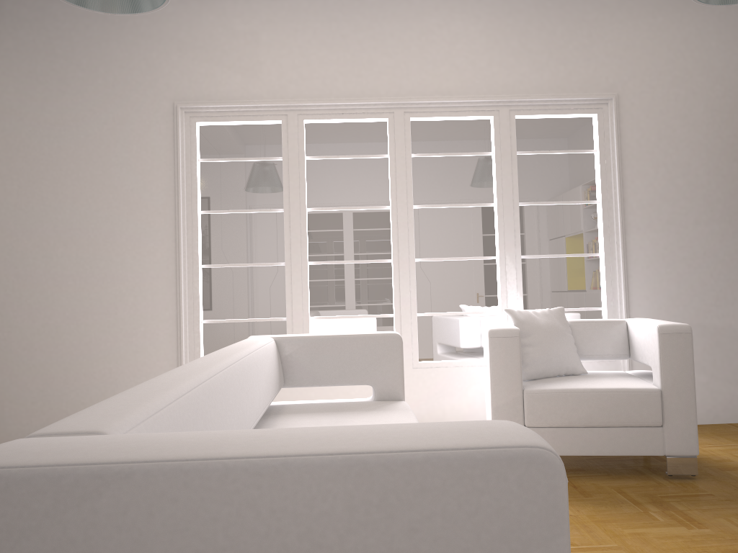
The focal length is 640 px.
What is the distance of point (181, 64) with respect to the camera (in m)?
4.78

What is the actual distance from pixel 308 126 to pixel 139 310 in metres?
1.86

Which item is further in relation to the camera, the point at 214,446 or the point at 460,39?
the point at 460,39

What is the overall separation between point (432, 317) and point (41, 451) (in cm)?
405

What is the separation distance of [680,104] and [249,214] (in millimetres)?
3392

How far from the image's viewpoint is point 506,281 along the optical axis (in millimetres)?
4787

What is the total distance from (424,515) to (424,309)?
4.00m

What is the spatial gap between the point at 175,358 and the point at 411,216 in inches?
79.8

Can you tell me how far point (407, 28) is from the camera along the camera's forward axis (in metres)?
4.85

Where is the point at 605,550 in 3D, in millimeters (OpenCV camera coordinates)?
(945, 1148, 2549)

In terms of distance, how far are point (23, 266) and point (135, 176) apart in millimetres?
1037

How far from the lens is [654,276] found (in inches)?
190

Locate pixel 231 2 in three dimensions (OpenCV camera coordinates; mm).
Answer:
(-1034, -1965, 4814)

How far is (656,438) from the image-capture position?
3.46 meters

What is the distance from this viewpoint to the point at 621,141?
486 cm

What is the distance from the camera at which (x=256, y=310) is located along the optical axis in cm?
475

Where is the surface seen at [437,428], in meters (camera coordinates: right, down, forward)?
(0.10, 0.24, 0.92)

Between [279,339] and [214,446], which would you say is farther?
[279,339]

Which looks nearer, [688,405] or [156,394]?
[156,394]

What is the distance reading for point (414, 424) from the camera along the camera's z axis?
967mm

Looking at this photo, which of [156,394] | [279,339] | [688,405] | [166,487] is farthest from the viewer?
[688,405]

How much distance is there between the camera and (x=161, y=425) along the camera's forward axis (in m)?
1.21

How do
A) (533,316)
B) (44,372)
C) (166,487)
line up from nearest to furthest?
(166,487) < (533,316) < (44,372)
